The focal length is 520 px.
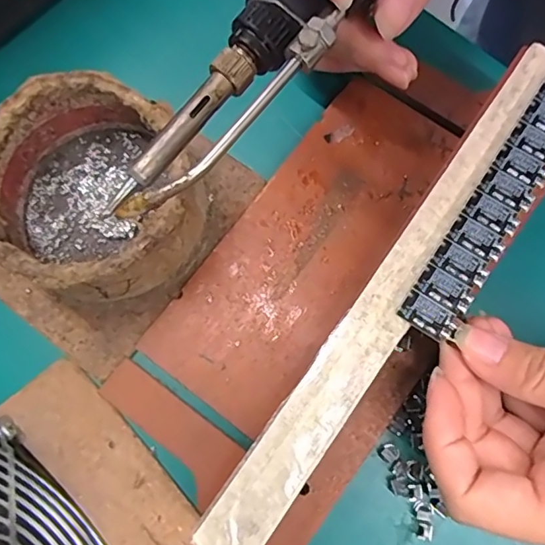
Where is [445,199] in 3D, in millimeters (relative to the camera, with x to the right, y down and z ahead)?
(63, -27, 188)

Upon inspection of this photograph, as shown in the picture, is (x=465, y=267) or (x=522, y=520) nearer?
(x=522, y=520)

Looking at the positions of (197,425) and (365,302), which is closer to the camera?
(365,302)

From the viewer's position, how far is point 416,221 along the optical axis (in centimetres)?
18.7

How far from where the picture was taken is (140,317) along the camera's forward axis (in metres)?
0.223

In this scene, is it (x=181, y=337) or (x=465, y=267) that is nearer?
(x=465, y=267)

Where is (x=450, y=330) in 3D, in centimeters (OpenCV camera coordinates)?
(6.0, 2.0, 17.3)

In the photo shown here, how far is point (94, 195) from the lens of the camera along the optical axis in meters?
0.230

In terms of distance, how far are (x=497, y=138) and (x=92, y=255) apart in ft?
0.564

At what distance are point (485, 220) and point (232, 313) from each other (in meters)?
0.104

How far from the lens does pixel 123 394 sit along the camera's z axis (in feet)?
0.699

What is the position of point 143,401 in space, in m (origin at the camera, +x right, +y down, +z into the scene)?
(-0.052, 0.052, 0.212)

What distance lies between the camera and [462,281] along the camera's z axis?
17.8cm

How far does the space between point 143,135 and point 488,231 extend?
0.512 ft

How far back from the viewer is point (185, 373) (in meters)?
0.213

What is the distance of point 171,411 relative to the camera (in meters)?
0.210

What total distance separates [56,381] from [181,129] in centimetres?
12.1

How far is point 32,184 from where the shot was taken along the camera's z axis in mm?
239

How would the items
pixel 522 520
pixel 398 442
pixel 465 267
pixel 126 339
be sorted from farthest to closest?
pixel 126 339, pixel 398 442, pixel 465 267, pixel 522 520

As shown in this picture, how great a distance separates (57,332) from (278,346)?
0.093 metres

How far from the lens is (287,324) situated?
0.699ft

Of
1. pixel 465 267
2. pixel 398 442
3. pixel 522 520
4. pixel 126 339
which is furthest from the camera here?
pixel 126 339

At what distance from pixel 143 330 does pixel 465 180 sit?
142 mm
